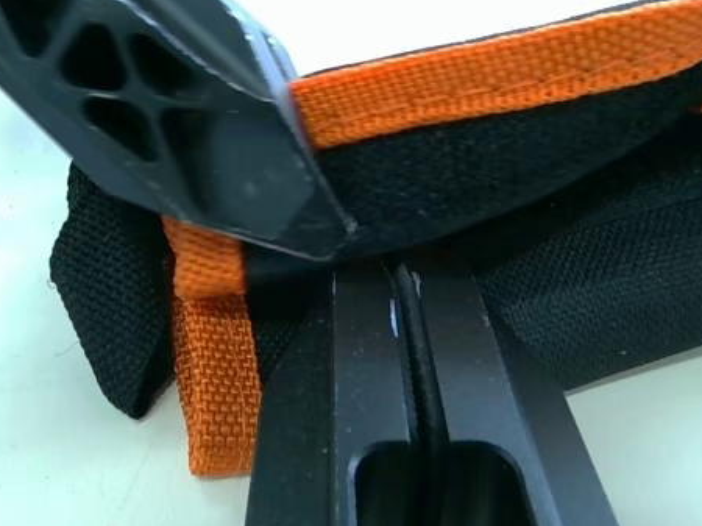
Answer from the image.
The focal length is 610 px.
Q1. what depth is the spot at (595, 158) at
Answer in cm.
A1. About 8.7 centimeters

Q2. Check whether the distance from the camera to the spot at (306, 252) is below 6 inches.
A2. Yes

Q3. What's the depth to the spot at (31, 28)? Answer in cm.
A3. About 6.8 centimeters

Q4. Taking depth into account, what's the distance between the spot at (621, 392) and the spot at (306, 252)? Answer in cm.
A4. About 5.6 centimeters

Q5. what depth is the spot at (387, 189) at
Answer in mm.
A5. About 80 millimeters

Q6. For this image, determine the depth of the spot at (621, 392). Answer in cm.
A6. About 9.9 centimeters

